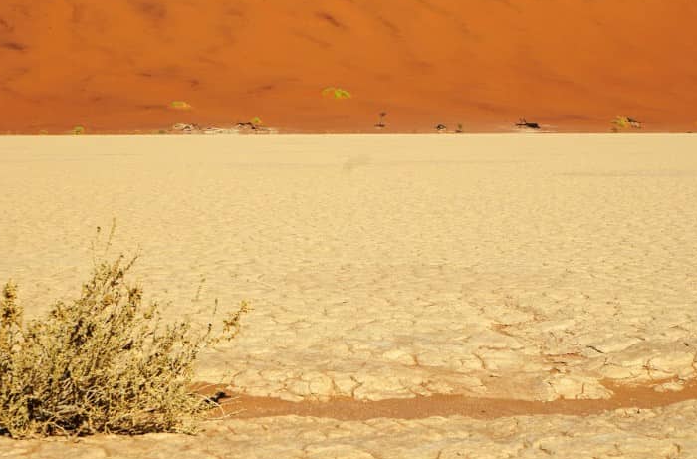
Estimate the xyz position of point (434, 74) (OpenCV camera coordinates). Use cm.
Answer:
(322, -581, 3896)

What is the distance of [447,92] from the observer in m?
37.0

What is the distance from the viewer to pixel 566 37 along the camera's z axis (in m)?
44.0

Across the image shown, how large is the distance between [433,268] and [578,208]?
4418 mm

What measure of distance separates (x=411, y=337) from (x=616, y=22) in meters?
43.1

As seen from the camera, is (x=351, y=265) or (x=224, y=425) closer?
(x=224, y=425)

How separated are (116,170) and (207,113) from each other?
15617 millimetres

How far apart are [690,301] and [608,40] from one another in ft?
130

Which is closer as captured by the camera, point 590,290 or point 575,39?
point 590,290

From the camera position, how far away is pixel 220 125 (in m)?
31.3

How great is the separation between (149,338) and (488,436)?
2.35m

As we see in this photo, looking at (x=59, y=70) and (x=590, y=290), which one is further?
(x=59, y=70)

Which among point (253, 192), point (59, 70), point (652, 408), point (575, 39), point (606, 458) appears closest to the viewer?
point (606, 458)

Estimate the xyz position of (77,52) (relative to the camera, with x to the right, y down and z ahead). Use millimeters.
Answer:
(-9776, -6408, 37976)

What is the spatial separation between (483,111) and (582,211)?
77.6ft

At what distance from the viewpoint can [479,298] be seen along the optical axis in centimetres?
694

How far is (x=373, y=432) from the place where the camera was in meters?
4.29

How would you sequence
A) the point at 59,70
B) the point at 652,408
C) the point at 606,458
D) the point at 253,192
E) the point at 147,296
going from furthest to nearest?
the point at 59,70
the point at 253,192
the point at 147,296
the point at 652,408
the point at 606,458

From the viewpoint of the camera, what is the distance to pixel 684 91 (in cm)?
3920

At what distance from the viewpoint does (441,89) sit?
37.3 m

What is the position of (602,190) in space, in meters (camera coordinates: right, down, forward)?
(3.46, -0.53, 14.20)

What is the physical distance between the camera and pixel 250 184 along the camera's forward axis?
49.3 feet

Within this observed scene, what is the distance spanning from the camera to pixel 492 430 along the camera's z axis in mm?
4320
